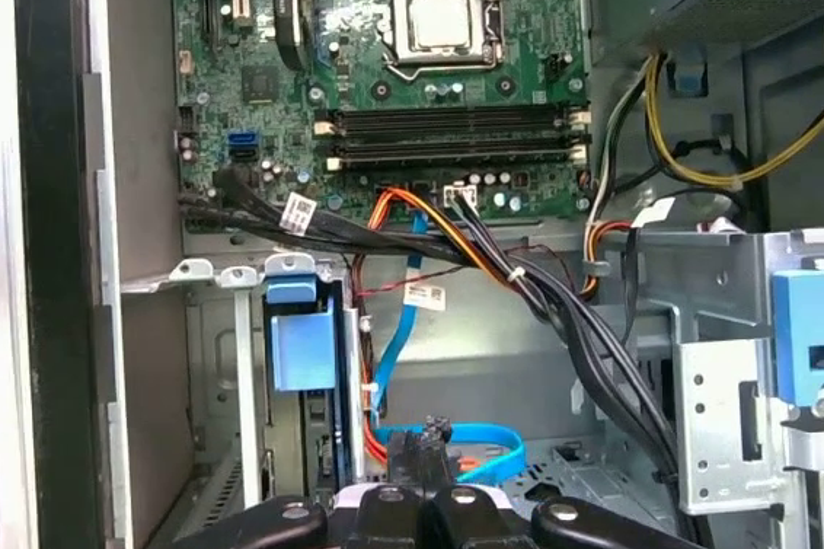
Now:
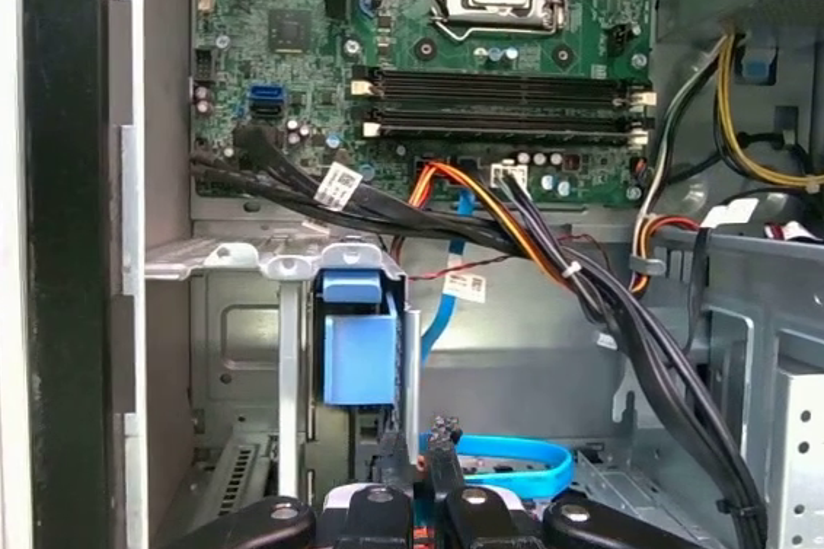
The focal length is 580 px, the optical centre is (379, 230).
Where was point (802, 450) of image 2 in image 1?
[699, 411]
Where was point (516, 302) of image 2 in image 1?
[485, 312]
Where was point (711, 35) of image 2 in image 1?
[641, 57]
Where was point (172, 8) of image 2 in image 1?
[155, 73]
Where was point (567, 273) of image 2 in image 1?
[511, 277]
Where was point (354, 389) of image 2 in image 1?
[299, 376]
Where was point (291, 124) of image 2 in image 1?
[265, 164]
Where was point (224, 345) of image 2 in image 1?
[219, 367]
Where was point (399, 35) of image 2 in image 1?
[357, 80]
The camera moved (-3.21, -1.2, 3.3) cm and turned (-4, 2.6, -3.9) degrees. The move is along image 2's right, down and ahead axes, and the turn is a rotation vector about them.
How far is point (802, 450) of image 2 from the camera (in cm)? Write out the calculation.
Same point in image 1: (699, 411)
Lens distortion: small
Without the rotation = (699, 411) rotated by (4, -2.6, 3.9) degrees = (649, 383)
Parallax in x = 649 − 802 = -153 px
Pixels from centre = 649 − 379 = 270 px
Depth = (focal length × move right − pixels from centre × move ahead) / parallax = (580 × (-3.21) − 270 × 3.3) / (-153) = (-1861.8 − 891) / (-153) = -2752.8 / (-153) = 18.0 cm
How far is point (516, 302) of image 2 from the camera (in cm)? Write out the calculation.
Same point in image 1: (485, 312)
Lens distortion: small
Without the rotation = (485, 312) rotated by (4, -2.6, 3.9) degrees = (453, 277)
Parallax in x = 453 − 516 = -63 px
Pixels from centre = 453 − 379 = 74 px
Depth = (focal length × move right − pixels from centre × move ahead) / parallax = (580 × (-3.21) − 74 × 3.3) / (-63) = (-1861.8 − 244.2) / (-63) = -2106 / (-63) = 33.4 cm
